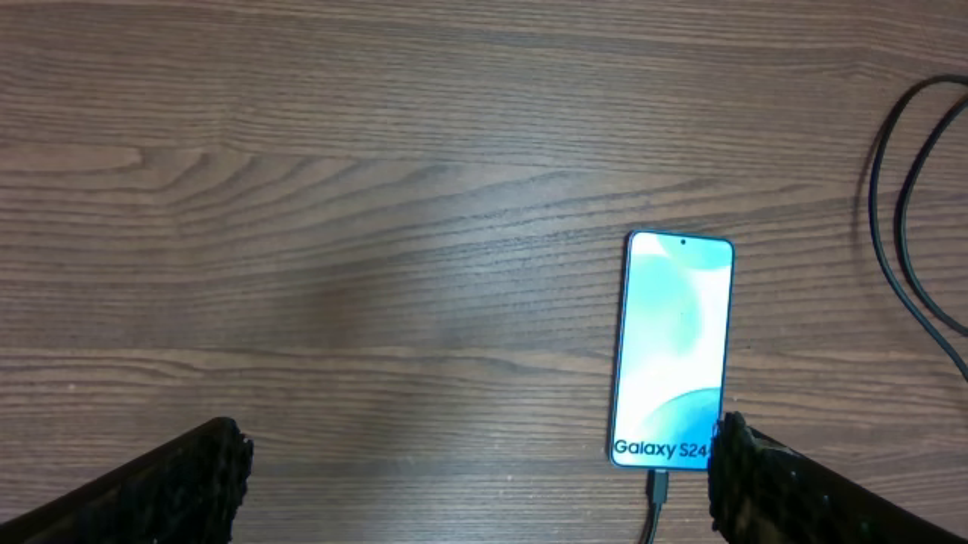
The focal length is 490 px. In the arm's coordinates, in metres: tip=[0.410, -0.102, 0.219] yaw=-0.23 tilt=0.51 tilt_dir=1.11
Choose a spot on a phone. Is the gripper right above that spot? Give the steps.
Phone: pixel (670, 360)
Going straight down, the gripper lands at: (438, 336)
Gap right in the picture ≈ 0.155 m
Gap up in the picture ≈ -0.015 m
Picture right, in the arm's axes = (cos(yaw), sin(yaw)) = (cos(-0.23), sin(-0.23)) = (0.974, -0.228)
Picture up, in the arm's axes = (-sin(yaw), cos(yaw)) = (0.228, 0.974)
Move = gap right × picture right + gap up × picture up = 0.155 × (0.974, -0.228) + (-0.015) × (0.228, 0.974) = (0.148, -0.050) m
Goal = tip + move = (0.410, -0.102) + (0.148, -0.050) = (0.558, -0.152) m
Distance to move = √(0.148² + (-0.050)²) = 0.156 m
Lined up (within 0.02 m)? 0.156 ≥ 0.02, so no
